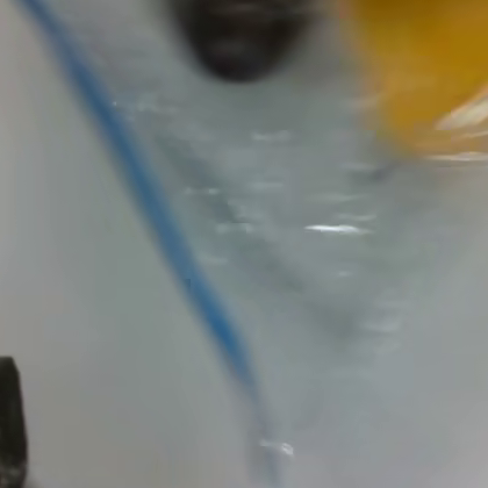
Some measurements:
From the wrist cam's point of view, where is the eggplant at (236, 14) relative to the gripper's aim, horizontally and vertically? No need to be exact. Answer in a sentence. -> Correction is 15 mm left and 43 mm up.
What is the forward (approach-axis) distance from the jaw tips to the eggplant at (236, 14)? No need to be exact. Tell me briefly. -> Around 219 mm to go.
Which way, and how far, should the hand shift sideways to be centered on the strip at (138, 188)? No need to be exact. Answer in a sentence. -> It comes to 68 mm left.
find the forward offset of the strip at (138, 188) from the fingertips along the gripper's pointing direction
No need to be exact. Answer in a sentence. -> That'd be 243 mm.
